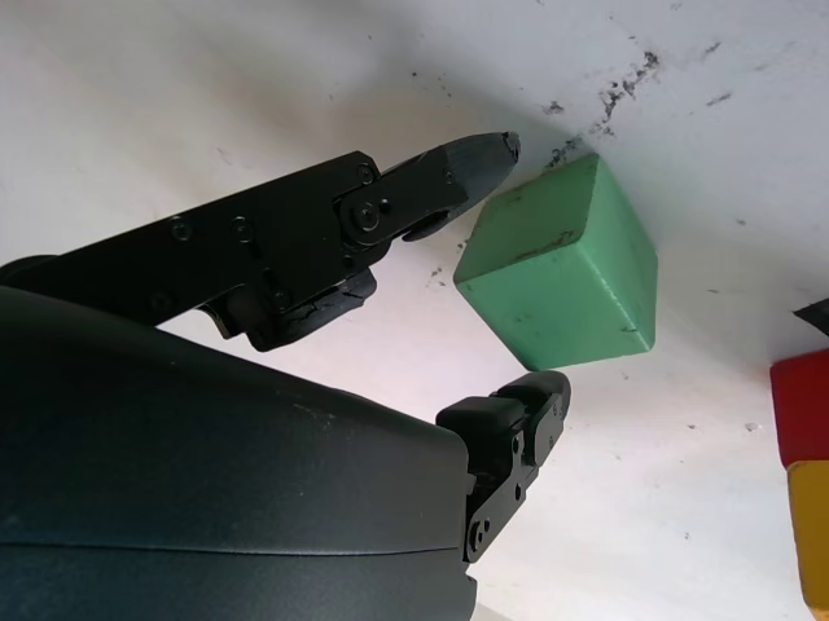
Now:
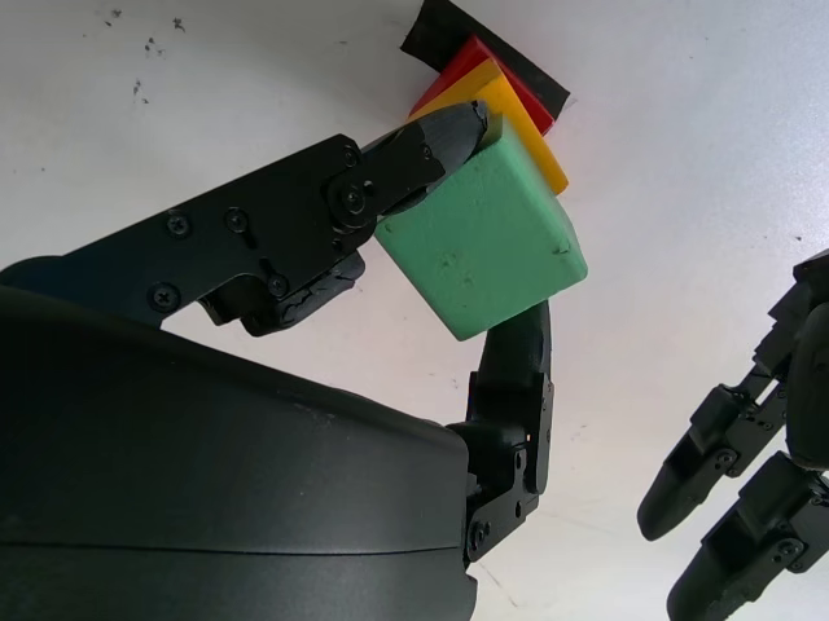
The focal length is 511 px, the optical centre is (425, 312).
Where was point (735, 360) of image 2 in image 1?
out of view
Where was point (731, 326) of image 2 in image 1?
out of view
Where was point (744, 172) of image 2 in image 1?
out of view
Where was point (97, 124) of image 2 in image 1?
[378, 282]
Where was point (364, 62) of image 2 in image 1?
[730, 311]
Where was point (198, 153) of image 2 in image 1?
[482, 330]
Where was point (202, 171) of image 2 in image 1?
[480, 343]
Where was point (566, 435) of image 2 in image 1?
[798, 601]
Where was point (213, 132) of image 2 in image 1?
hidden
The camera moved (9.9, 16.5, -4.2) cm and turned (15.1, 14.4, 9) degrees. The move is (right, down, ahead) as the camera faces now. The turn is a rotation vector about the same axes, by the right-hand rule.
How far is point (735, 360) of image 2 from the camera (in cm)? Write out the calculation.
In image 1: out of view, so can't triangulate
Estimated depth ≈ 35.3 cm
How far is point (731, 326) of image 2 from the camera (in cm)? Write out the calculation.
In image 1: out of view, so can't triangulate
Estimated depth ≈ 33.8 cm
